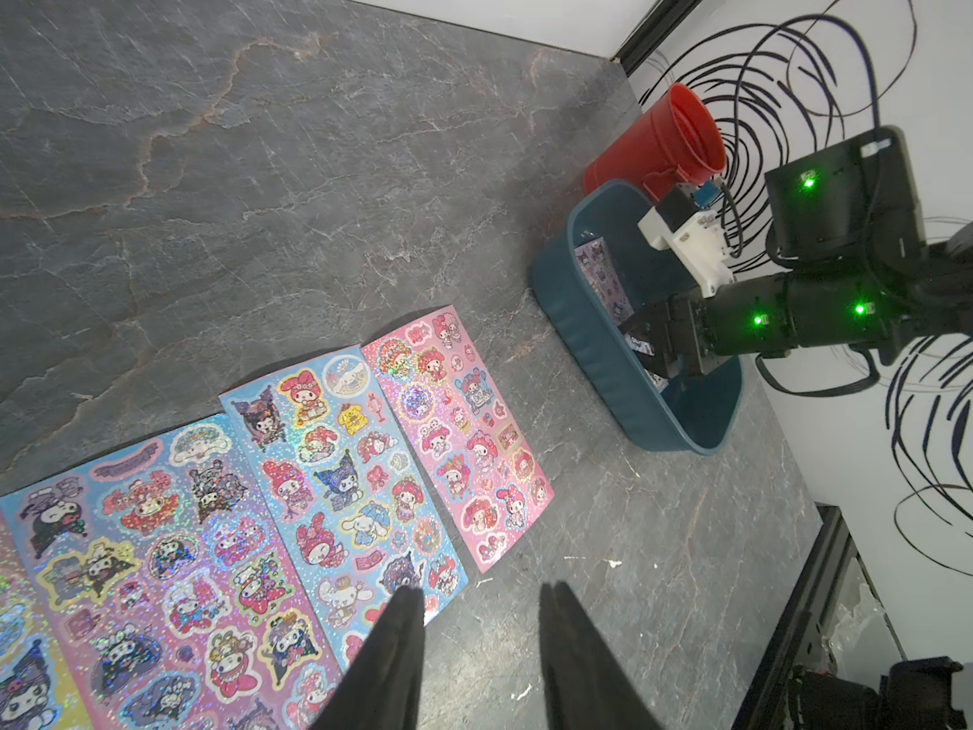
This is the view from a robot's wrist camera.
Q1. Was the camera aimed too far left to have the red cup centred? Answer in JSON.
A1. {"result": "yes"}

Q2. Would the red cup have to move rightward in the picture to reach its centre? Answer in JSON.
A2. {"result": "no"}

